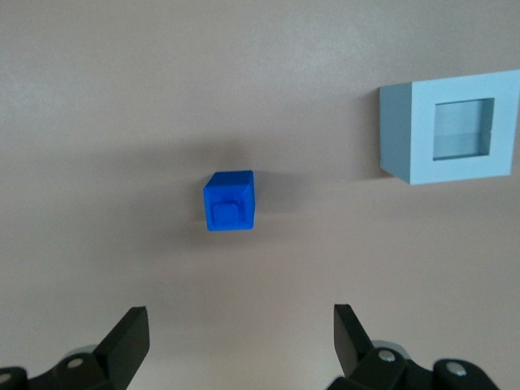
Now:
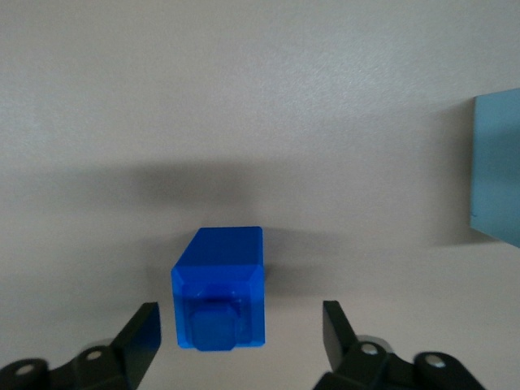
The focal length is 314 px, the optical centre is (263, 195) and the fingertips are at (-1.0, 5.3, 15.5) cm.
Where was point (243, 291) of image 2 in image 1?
[241, 197]
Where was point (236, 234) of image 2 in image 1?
[237, 174]
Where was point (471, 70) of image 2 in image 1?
[376, 71]
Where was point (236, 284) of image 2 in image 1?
[237, 194]
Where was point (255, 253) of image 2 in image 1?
[247, 179]
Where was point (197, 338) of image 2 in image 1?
[216, 221]
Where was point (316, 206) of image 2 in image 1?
[285, 157]
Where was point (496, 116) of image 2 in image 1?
[392, 100]
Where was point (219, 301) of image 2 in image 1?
[228, 202]
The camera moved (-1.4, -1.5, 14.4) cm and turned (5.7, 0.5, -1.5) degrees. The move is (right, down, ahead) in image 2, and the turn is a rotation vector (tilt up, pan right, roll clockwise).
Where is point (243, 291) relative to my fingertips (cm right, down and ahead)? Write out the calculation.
In image 1: (241, 197)
Lens distortion: small
Corrected for the turn = (241, 197) rotated by (-5.7, -0.5, 1.5) degrees = (238, 228)
Parallax in y = 228 - 291 = -63 px
Pixels from centre = 228 - 195 = 33 px
Depth = (focal length * move down - pixels from centre * move ahead) / parallax = (314 * (-1.5) - 33 * 14.4) / (-63) = (-471 - 475.2) / (-63) = -946.2 / (-63) = 15.0 cm
Right of the camera = (x - centre x) * depth / focal length = (243 - 263) * 15.0 / 314 = -1.0 cm
Down from the camera = (y - centre y) * depth / focal length = (291 - 195) * 15.0 / 314 = 4.6 cm
Offset = (right, down, depth) - fingertips = (-1.0, 4.6, 15.0) - (-1.0, 5.3, 15.5) = (0.0, -0.7, -0.5) cm
Would the fingertips close on that exact spot? yes
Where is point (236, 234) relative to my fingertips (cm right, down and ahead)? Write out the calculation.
In image 1: (237, 174)
Lens distortion: small
Corrected for the turn = (237, 174) rotated by (-5.7, -0.5, 1.5) degrees = (234, 205)
Parallax in y = 205 - 234 = -29 px
Pixels from centre = 205 - 195 = 10 px
Depth = (focal length * move down - pixels from centre * move ahead) / parallax = (314 * (-1.5) - 10 * 14.4) / (-29) = (-471 - 144) / (-29) = -615 / (-29) = 21.2 cm
Right of the camera = (x - centre x) * depth / focal length = (236 - 263) * 21.2 / 314 = -1.8 cm
Down from the camera = (y - centre y) * depth / focal length = (234 - 195) * 21.2 / 314 = 2.6 cm
Offset = (right, down, depth) - fingertips = (-1.8, 2.6, 21.2) - (-1.0, 5.3, 15.5) = (-0.8, -2.7, 5.7) cm
Would the fingertips close on that exact spot? no
